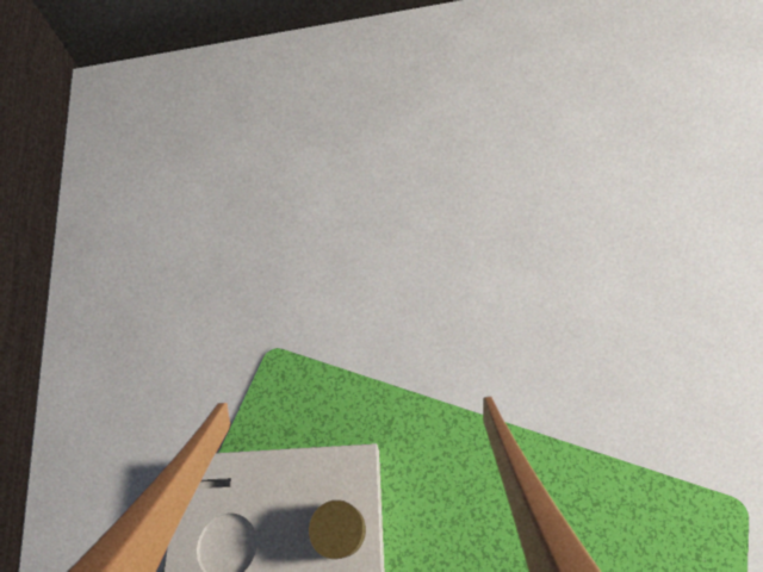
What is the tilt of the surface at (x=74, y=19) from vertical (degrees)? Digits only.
0

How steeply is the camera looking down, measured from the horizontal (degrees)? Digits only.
63

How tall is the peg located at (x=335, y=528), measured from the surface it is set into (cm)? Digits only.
2.4

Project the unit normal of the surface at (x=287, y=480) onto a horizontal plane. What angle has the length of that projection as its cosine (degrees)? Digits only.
90

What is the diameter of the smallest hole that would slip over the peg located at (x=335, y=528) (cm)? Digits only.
2.9

